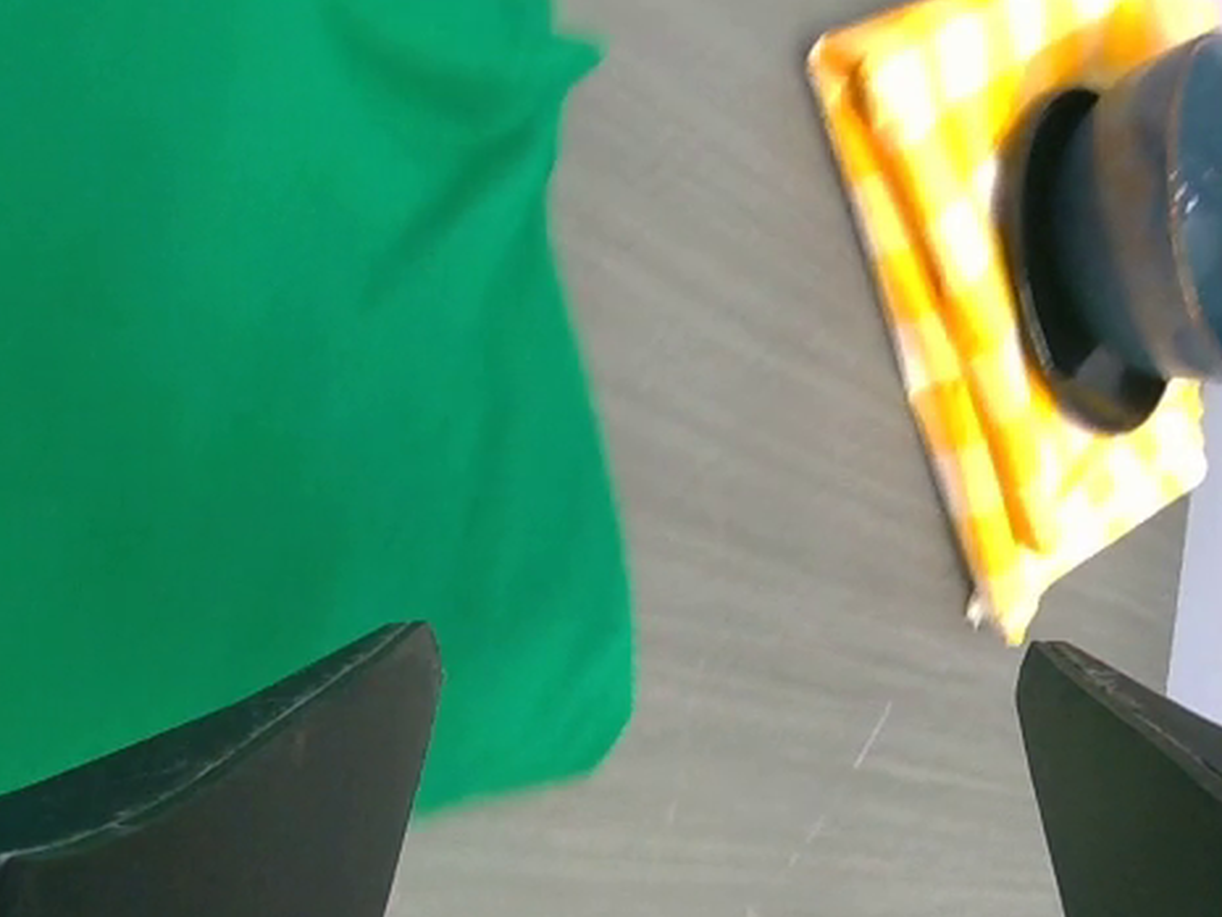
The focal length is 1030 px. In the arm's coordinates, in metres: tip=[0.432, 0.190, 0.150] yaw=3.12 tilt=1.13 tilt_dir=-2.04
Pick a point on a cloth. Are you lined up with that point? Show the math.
Cloth: at (926, 85)
Going straight down, the gripper lands at: (360, 642)
Offset right in the picture ≈ 0.180 m
Offset up in the picture ≈ 0.192 m
Picture right, in the arm's axes = (cos(yaw), sin(yaw)) = (cos(3.12), sin(3.12)) = (-1.000, 0.022)
Picture up, in the arm's axes = (-sin(yaw), cos(yaw)) = (-0.022, -1.000)
Move = offset right * picture right + offset up * picture up = 0.180 * (-1.000, 0.022) + 0.192 * (-0.022, -1.000) = (-0.184, -0.188) m
New position = tip + move = (0.432, 0.190) + (-0.184, -0.188) = (0.248, 0.002) m
Length of the move = sqrt((-0.184)^2 + (-0.188)^2) = 0.263 m
Lined up (within 0.02 m)? 0.263 >= 0.02, so no
